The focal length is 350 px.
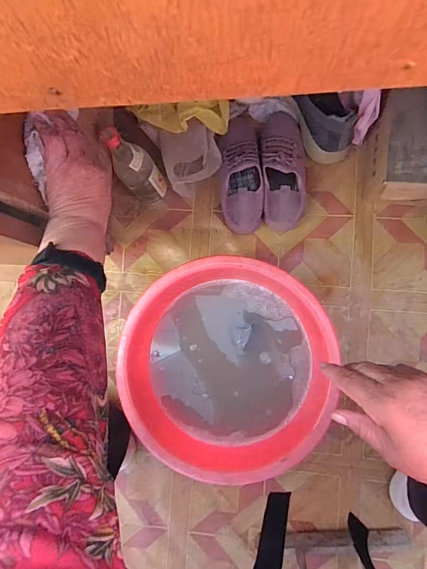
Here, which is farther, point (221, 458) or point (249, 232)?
point (249, 232)

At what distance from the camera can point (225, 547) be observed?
70.2cm

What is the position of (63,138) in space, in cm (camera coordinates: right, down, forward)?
(-16.6, -16.2, 39.3)

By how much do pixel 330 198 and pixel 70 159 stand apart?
1.690 ft

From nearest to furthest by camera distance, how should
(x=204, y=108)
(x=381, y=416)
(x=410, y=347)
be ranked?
(x=381, y=416) → (x=204, y=108) → (x=410, y=347)

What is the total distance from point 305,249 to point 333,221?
7.7 centimetres

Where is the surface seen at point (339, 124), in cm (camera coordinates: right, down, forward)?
(22.1, -27.9, 61.9)

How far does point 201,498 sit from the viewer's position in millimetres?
716

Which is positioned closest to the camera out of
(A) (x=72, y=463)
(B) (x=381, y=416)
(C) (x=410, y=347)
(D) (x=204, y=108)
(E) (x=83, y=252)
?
(A) (x=72, y=463)

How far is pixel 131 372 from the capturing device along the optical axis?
63.2 centimetres

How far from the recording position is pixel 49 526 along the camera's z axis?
0.653ft

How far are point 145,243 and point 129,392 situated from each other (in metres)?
0.309

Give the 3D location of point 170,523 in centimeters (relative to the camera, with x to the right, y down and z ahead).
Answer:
(-8.7, 48.0, 71.1)

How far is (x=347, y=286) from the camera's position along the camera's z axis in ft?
2.329

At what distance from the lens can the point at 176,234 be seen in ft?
2.478

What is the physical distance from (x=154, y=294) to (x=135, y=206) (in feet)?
0.809

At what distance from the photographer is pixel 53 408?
0.251 m

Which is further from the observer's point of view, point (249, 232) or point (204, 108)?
point (249, 232)

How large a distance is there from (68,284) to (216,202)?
472 mm

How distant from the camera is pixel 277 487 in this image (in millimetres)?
697

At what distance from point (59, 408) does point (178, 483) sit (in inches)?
22.34

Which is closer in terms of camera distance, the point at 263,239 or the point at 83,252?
the point at 83,252

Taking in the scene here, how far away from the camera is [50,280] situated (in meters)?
0.328
